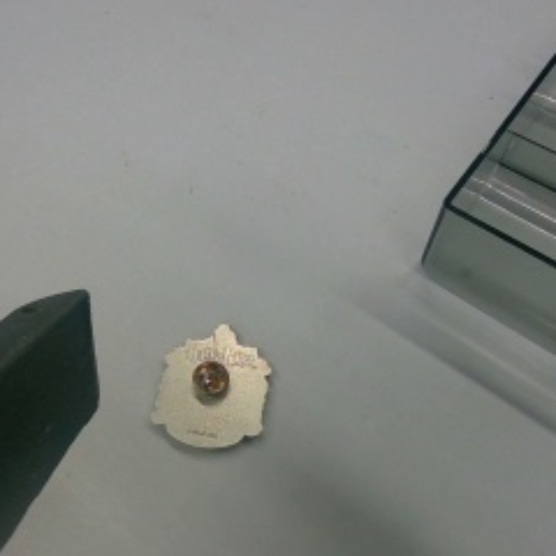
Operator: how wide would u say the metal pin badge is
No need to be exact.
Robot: about 33 millimetres
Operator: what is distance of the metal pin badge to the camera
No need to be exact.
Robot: about 156 millimetres
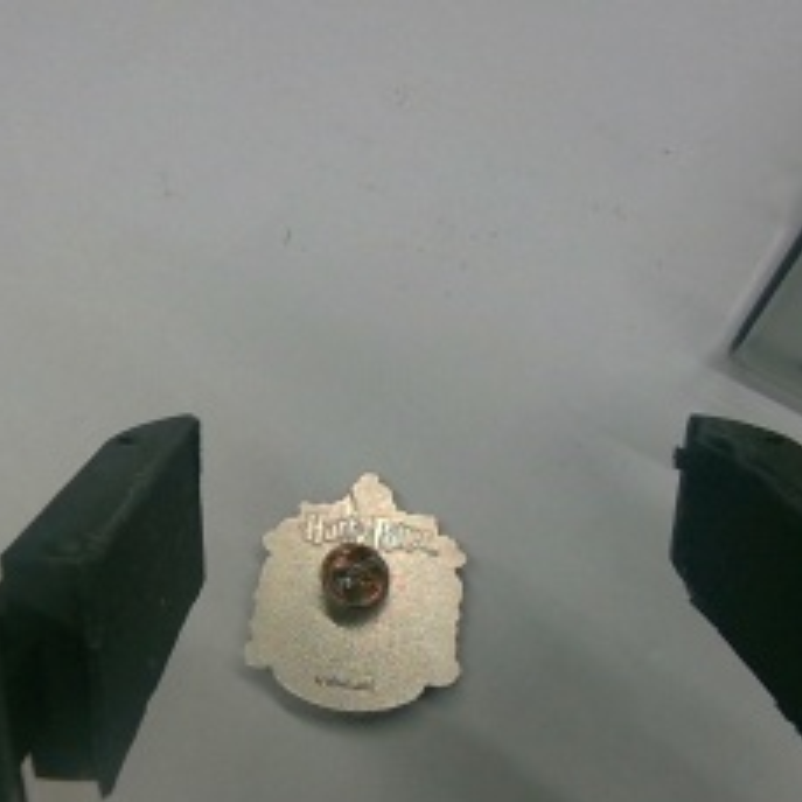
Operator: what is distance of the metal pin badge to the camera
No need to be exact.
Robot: about 124 millimetres
